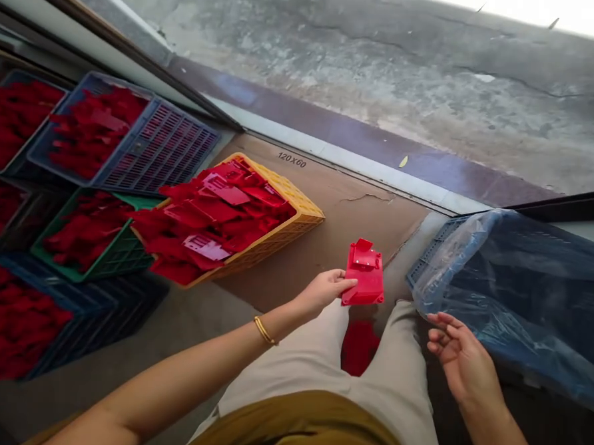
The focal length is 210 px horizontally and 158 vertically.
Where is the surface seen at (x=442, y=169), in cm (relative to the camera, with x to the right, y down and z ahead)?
(81.8, -40.3, 100.6)

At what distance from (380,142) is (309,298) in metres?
1.21

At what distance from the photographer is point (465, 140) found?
3.309 ft

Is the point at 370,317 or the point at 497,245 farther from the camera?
the point at 370,317

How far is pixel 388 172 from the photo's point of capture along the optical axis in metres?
1.09

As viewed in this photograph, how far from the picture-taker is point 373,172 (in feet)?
3.73

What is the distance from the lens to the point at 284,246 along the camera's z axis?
129.9 cm

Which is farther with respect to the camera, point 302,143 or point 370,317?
point 302,143

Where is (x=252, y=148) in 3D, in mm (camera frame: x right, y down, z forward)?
(-270, -641, 1426)

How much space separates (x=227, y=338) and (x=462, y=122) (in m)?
1.59

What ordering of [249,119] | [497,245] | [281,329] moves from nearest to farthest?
[281,329] → [497,245] → [249,119]

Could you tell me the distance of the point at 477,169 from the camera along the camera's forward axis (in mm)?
943

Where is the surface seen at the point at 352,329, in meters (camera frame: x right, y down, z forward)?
(0.318, 0.799, 1.164)

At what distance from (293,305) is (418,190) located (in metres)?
1.06

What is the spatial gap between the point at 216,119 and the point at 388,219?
53.40 inches

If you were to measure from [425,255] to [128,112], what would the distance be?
1748 mm

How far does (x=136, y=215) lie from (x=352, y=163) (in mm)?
1104

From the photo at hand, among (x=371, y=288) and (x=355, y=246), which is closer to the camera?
(x=371, y=288)

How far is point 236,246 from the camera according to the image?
0.95m

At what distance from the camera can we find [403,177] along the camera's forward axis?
1.07m

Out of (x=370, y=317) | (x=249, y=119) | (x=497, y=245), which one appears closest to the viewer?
(x=497, y=245)

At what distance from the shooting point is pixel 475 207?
0.99 meters

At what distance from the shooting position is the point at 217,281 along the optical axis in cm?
161.3
